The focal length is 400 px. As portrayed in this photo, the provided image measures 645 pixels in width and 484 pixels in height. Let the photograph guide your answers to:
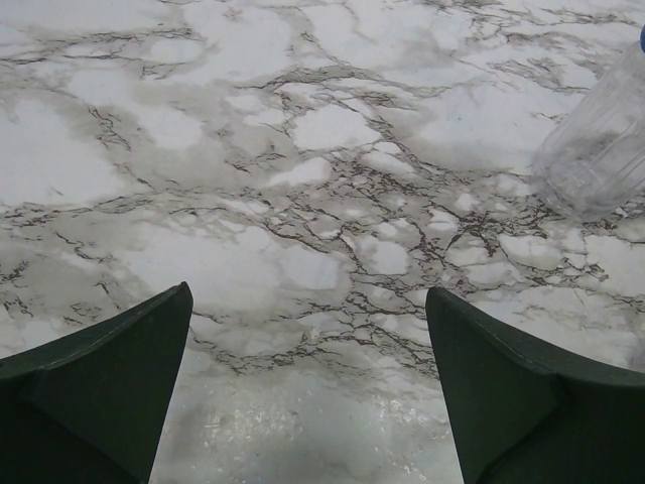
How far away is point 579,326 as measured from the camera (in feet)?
0.717

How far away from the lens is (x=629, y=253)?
0.249m

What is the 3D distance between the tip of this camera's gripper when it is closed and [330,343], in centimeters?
5.4

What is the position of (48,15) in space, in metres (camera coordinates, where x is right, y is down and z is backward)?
(-0.194, -0.162, -0.274)

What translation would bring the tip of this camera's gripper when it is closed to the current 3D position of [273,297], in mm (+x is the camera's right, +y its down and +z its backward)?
(-20, 7, -52)

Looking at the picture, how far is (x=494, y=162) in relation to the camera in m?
0.269

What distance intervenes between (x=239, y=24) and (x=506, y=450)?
32.0 centimetres

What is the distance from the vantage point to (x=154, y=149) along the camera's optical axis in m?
0.233

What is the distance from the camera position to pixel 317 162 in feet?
0.808

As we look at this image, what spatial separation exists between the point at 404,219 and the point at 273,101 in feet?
0.392

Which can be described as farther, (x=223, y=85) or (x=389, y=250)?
(x=223, y=85)

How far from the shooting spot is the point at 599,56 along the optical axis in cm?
35.1

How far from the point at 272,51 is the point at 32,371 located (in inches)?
10.79

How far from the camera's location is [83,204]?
210 mm

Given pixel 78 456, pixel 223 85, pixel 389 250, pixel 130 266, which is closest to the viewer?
pixel 78 456

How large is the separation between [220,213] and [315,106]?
0.106 meters

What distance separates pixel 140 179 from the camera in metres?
0.222

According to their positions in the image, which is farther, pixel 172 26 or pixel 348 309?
pixel 172 26

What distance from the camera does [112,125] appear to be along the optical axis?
237 mm

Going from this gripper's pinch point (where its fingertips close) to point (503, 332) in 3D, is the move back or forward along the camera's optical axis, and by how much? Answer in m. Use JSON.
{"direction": "back", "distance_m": 0.050}

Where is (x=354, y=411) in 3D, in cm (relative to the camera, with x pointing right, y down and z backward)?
(1.3, 7.6, -18.1)

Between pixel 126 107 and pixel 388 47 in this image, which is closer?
pixel 126 107

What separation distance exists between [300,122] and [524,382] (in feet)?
0.722

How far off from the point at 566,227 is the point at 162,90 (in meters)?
0.276

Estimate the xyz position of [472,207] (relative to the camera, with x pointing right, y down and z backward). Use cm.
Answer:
(9.2, -2.5, -24.7)

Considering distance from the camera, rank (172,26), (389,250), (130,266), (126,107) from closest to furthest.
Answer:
(130,266) → (389,250) → (126,107) → (172,26)

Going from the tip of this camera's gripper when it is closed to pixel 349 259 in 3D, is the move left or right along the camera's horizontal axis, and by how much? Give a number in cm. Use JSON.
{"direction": "right", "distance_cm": 2.0}
